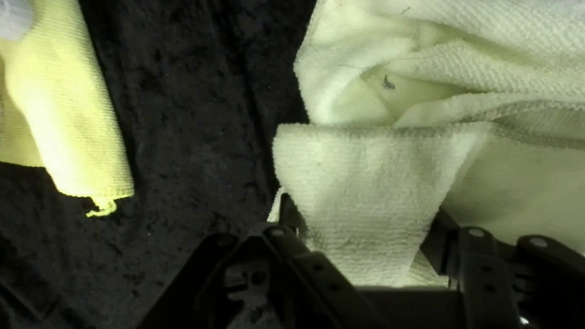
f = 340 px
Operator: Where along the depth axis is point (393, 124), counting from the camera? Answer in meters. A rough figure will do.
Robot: Around 0.14 m.
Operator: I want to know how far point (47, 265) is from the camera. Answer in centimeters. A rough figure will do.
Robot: The camera is 25 cm from point (47, 265).
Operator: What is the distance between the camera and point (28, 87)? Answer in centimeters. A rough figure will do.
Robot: Point (28, 87) sits about 17 cm away.
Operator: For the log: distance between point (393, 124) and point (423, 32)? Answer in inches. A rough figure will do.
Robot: It comes to 2 in.
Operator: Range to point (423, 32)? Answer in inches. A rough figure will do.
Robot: 6 in or so.
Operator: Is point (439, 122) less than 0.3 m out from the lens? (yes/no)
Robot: Yes.
